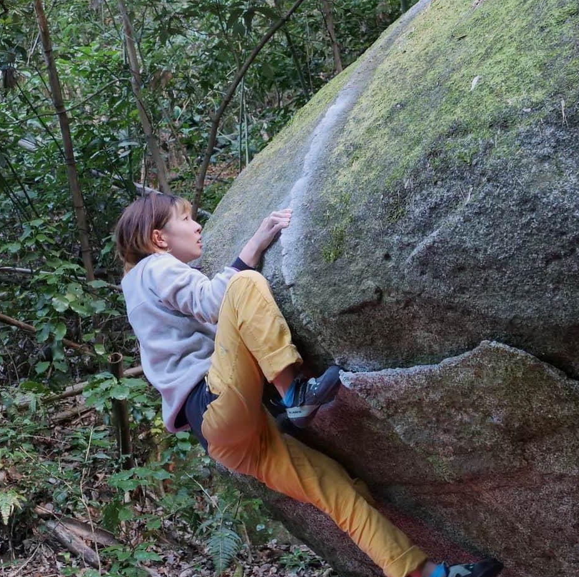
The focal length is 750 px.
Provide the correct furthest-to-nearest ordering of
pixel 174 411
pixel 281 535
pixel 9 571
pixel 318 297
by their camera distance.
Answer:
pixel 281 535, pixel 9 571, pixel 174 411, pixel 318 297

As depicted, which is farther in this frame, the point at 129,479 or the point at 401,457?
the point at 129,479

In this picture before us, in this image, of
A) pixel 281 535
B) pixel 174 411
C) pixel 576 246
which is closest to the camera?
pixel 576 246

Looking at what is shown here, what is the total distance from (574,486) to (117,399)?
12.4 ft

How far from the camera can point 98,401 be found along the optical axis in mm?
5019

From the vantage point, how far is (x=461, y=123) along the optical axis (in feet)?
7.35

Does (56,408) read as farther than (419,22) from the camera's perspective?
Yes

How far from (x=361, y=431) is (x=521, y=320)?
1.04 m

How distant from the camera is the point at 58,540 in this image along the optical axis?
516 cm

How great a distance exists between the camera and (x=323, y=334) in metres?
2.63

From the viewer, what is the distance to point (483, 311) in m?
2.18

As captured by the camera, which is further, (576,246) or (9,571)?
(9,571)

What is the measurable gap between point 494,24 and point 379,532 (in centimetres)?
189

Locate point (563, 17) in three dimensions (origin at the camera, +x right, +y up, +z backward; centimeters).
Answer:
(81, 80, -219)

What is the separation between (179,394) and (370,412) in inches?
30.9

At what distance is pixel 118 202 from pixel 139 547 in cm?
327

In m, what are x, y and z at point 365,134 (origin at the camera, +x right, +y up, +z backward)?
(0.27, 0.56, -2.69)

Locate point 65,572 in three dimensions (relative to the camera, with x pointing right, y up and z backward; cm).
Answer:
(-140, -177, -470)

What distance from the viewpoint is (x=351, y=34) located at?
23.4 ft

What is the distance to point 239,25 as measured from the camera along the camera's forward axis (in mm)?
5840

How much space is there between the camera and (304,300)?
8.65 feet

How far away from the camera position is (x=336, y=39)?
6655mm

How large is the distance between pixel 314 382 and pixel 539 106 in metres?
1.16
